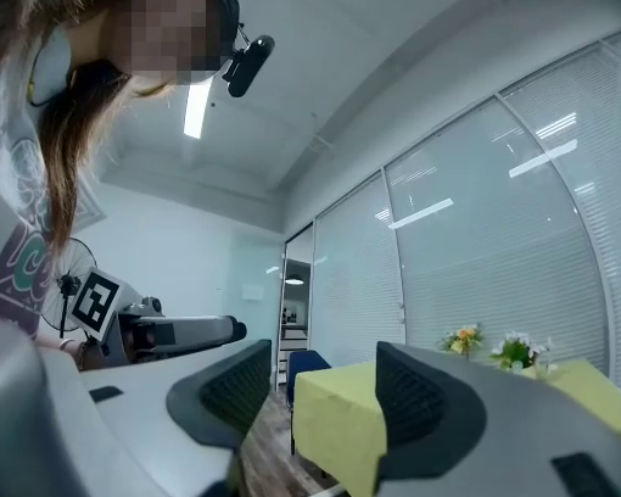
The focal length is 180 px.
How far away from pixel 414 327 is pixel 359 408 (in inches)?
26.64

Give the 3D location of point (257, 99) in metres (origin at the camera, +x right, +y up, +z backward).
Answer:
(-0.646, 1.791, -1.842)

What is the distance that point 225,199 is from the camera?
2740mm

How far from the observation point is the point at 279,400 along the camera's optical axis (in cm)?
210.6

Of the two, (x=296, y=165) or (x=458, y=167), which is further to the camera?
(x=296, y=165)

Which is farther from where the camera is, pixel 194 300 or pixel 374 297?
pixel 194 300

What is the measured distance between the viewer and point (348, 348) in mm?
1359

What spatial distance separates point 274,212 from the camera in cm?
314.6

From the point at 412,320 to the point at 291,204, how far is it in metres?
2.618

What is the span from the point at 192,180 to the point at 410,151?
2.928m

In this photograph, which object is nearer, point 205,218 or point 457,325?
point 457,325

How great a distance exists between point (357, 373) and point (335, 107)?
2.596m

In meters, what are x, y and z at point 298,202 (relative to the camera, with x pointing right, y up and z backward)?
(-0.184, 0.722, -2.875)

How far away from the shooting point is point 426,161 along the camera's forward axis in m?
1.133

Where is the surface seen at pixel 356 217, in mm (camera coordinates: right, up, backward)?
(427, 292, -1690)

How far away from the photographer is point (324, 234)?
2.097m

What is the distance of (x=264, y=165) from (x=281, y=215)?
88.7cm

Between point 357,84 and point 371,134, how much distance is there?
0.650 meters

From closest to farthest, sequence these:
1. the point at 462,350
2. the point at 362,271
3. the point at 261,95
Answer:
1. the point at 462,350
2. the point at 362,271
3. the point at 261,95

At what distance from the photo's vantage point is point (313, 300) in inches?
77.32

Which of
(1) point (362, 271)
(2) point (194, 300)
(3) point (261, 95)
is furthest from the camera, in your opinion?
(2) point (194, 300)

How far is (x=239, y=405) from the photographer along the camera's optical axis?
2.49 inches

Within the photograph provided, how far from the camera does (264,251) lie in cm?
282.1
